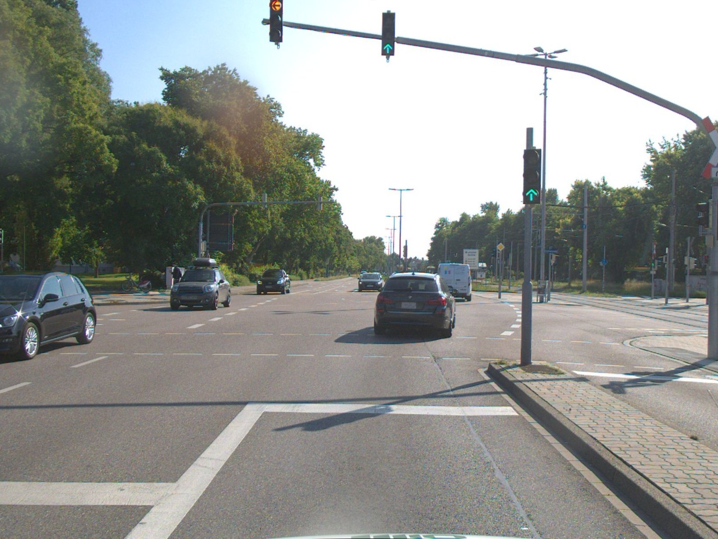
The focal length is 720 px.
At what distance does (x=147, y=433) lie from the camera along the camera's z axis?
677 cm

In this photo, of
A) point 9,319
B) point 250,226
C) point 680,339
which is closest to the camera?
point 9,319

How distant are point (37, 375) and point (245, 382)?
3134 millimetres

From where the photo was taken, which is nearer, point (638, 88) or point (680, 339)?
point (638, 88)

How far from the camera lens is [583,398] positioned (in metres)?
8.07

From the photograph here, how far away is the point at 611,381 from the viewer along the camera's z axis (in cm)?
1042

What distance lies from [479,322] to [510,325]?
1156 mm

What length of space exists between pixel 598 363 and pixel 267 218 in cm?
6241

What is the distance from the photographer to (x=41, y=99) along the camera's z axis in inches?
1498

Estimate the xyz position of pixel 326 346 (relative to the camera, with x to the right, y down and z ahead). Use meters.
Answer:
(-0.66, 1.46, 14.54)

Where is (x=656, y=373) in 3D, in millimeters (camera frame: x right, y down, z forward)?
(4900, 1621, 11861)

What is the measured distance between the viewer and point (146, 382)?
9834 mm

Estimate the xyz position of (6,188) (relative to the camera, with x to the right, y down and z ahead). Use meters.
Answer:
(-20.95, -4.57, 43.32)

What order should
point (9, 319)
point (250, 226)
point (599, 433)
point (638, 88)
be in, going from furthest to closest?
point (250, 226), point (638, 88), point (9, 319), point (599, 433)

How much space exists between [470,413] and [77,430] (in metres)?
4.01

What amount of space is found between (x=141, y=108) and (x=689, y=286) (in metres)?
39.6

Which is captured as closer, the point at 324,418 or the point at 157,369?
the point at 324,418

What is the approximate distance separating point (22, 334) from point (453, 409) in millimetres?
7996

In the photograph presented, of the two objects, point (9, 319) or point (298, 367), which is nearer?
point (298, 367)

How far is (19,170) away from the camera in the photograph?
47.1 meters

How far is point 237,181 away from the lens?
4731cm

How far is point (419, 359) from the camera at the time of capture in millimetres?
12524

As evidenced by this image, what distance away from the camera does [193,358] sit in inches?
488
